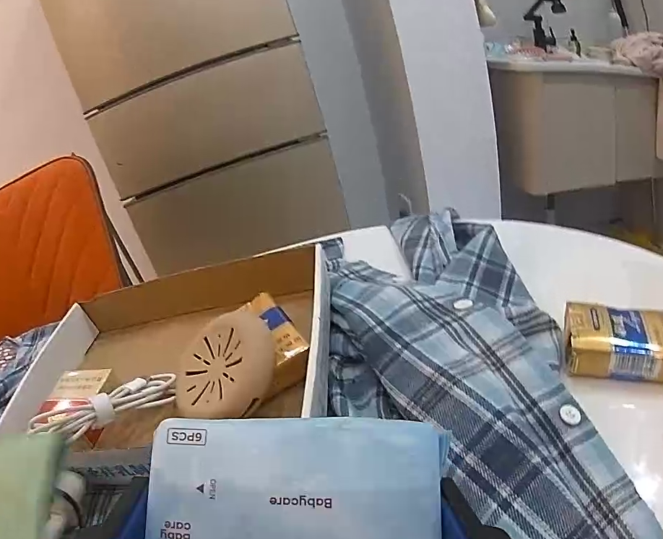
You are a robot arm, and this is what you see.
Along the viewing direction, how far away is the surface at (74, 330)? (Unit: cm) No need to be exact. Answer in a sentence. Seen from the camera, the surface at (74, 330) lies at a depth of 36 centimetres.
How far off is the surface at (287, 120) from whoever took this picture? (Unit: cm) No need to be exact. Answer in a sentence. In this image, the depth of the surface at (287, 120) is roughly 99 centimetres.
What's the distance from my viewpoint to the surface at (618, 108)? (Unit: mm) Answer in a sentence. In camera coordinates, the surface at (618, 108) has a depth of 1165 millimetres.
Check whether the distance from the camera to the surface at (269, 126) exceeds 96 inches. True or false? False
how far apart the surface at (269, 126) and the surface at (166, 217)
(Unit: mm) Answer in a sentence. The actual distance between the surface at (269, 126) and the surface at (166, 217) is close to 330 millimetres.
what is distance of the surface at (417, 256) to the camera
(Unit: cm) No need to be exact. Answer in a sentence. The surface at (417, 256) lies at roughly 38 centimetres from the camera.
